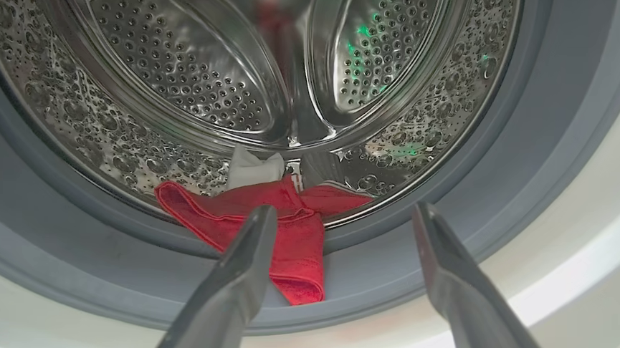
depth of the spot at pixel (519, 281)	242 millimetres.
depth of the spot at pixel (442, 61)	466 millimetres.
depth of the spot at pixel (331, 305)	240 millimetres.
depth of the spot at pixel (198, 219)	270 millimetres.
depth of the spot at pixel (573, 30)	160 millimetres.
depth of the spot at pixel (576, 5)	154 millimetres.
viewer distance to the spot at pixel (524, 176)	191 millimetres.
